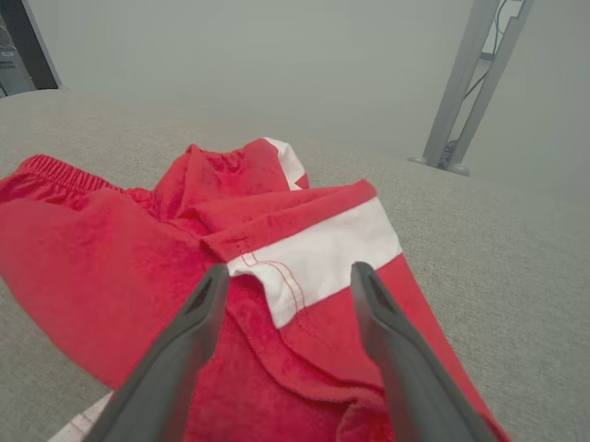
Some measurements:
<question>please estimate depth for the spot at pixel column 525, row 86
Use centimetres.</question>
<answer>It's about 46.1 centimetres away.</answer>
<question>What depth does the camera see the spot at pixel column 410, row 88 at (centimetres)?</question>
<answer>52.5 centimetres or so.</answer>
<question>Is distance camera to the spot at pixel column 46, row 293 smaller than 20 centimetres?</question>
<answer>yes</answer>
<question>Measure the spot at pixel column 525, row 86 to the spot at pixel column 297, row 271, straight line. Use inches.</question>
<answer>Best guess: 20.9 inches.</answer>
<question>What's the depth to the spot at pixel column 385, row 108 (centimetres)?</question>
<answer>It's about 56.0 centimetres away.</answer>
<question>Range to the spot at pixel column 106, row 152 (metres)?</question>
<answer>Close to 0.281 metres.</answer>
